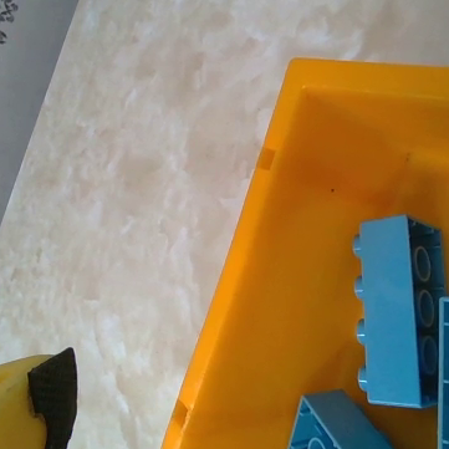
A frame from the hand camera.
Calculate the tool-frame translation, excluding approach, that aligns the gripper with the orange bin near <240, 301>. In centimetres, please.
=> 0.8 to the left; 3.0 down
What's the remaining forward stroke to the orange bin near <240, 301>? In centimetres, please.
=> 6.2
